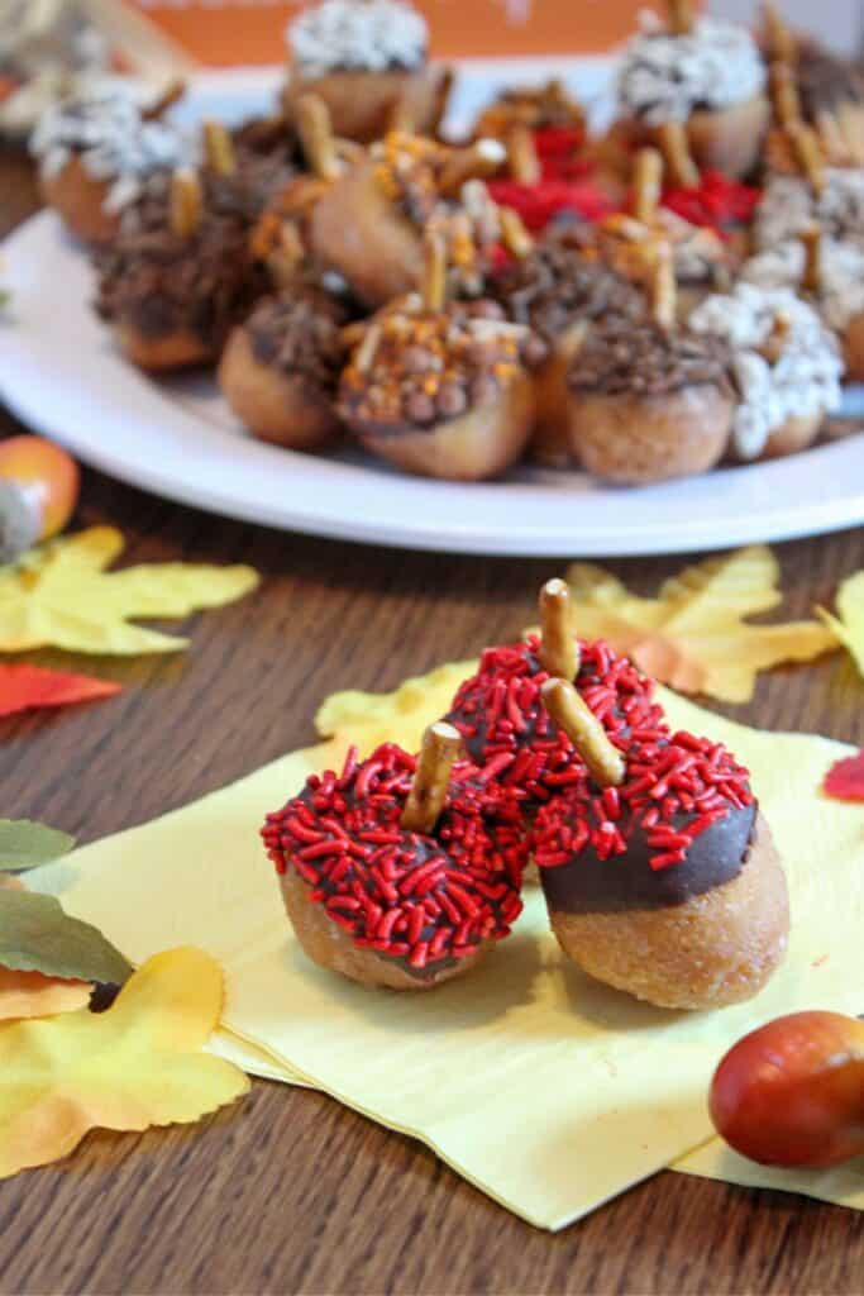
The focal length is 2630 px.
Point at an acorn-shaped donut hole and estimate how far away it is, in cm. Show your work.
Position in the image: (660, 866)
Edge pixels: (554, 680), (734, 1001)
Size in the image = √((734 - 554)² + (1001 - 680)²) = 368 px
Actual size ≈ 4.9 cm
Distance = focal length × actual size / size in the image = 2630 × 4.9 / 368 = 35.0 cm
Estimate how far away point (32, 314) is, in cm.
61.1
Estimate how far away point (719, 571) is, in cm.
49.1
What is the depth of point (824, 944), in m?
0.377
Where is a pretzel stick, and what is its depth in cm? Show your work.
Position in the image: (432, 777)
Edge pixels: (415, 830), (447, 724)
Size in the image = √((447 - 415)² + (830 - 724)²) = 111 px
Actual size ≈ 1.5 cm
Distance = focal length × actual size / size in the image = 2630 × 1.5 / 111 = 35.5 cm
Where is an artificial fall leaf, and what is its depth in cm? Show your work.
Position in the image: (697, 623)
Edge pixels: (576, 609), (834, 641)
Size in the image = √((834 - 576)² + (641 - 609)²) = 260 px
Actual size ≈ 4.6 cm
Distance = focal length × actual size / size in the image = 2630 × 4.6 / 260 = 46.5 cm
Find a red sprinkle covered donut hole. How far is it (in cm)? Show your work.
Position in the image: (396, 872)
Edge pixels: (267, 849), (519, 891)
Size in the image = √((519 - 267)² + (891 - 849)²) = 255 px
Actual size ≈ 3.5 cm
Distance = focal length × actual size / size in the image = 2630 × 3.5 / 255 = 36.1 cm
